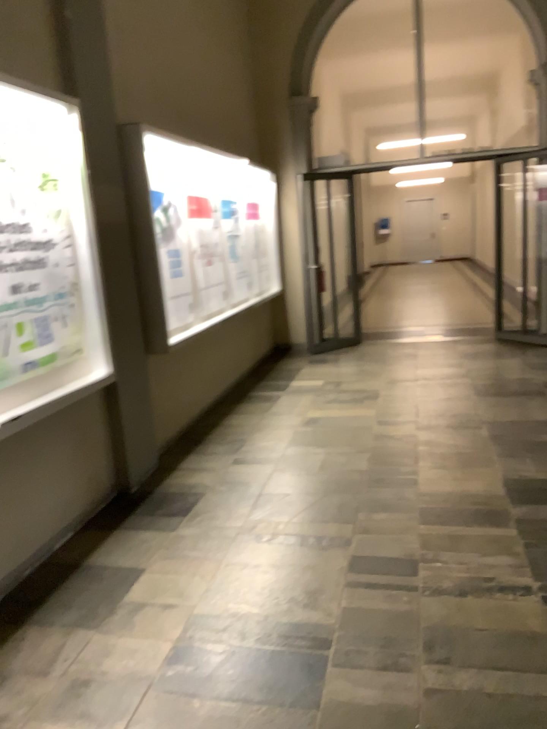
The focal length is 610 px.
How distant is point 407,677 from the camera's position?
2021mm

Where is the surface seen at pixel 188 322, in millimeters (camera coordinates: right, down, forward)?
(-684, -282, 4953)

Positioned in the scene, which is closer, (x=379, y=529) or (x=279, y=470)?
(x=379, y=529)

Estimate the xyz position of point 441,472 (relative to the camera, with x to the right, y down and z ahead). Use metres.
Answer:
(1.01, 0.70, 3.66)

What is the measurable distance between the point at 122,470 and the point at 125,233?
1.49 meters

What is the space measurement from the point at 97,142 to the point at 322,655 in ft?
9.17

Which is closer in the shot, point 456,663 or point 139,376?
point 456,663

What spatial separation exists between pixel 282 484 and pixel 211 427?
140 centimetres

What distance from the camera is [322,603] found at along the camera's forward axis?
2.46 metres

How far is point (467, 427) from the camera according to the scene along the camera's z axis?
4418 millimetres

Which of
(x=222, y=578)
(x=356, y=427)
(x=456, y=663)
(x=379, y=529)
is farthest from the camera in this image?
(x=356, y=427)

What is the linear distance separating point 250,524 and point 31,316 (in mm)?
1511

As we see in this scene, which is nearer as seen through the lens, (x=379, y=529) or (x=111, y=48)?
(x=379, y=529)

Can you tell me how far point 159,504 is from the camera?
11.6ft

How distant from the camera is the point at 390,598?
246 centimetres

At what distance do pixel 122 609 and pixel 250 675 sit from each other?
69 centimetres

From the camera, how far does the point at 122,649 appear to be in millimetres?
2260

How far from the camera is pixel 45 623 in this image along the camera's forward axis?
246 cm

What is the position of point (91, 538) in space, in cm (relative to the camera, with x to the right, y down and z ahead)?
(-94, 95, 318)

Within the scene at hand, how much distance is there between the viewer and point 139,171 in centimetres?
395

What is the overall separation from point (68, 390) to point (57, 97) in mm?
1464

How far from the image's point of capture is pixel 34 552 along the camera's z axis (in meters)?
2.88

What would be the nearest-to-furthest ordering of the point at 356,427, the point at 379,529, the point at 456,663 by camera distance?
the point at 456,663
the point at 379,529
the point at 356,427
